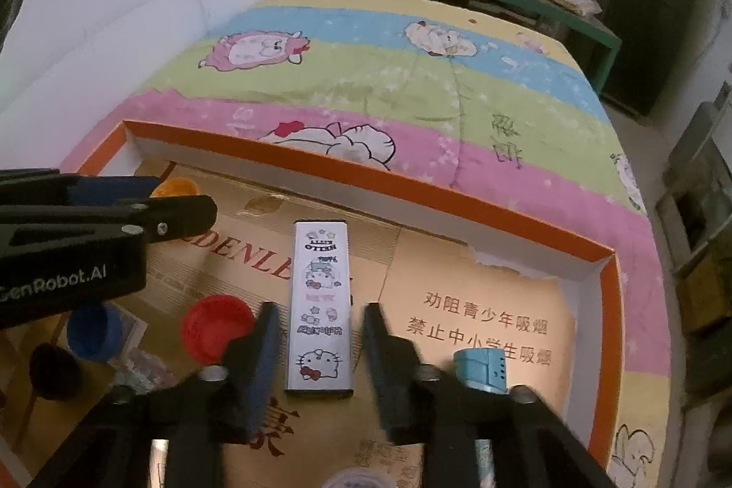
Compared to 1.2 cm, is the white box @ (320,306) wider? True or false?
true
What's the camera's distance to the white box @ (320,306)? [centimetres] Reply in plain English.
The white box @ (320,306) lies at roughly 12.1 cm from the camera.
